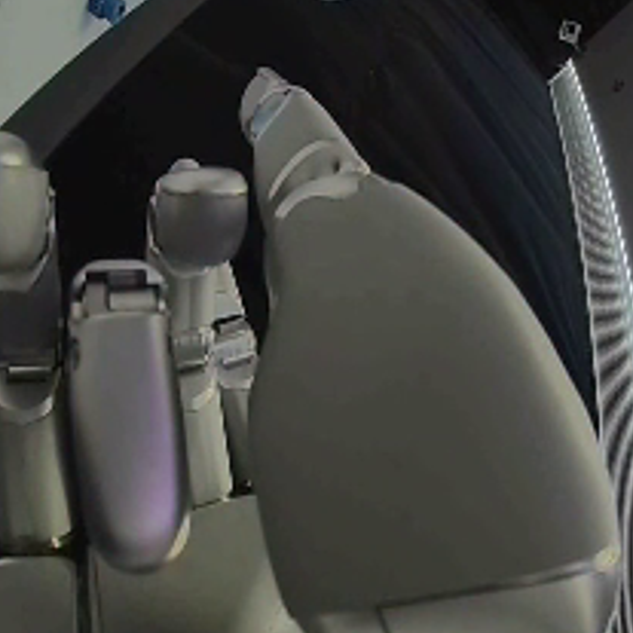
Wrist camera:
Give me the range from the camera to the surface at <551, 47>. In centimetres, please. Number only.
250.0

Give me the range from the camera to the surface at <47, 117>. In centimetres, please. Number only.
26.6

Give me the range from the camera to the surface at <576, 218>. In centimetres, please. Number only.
211.9

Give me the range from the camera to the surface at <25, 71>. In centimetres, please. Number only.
19.0

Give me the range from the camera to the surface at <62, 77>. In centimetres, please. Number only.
25.6

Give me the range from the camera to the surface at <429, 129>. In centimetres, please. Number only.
122.8

